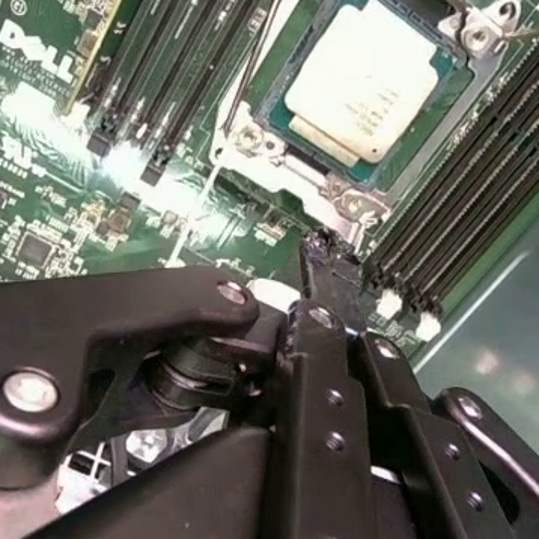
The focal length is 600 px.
<question>Quick one: is the cpu under 60 millimeters wide? Return a boolean.</question>
<answer>true</answer>
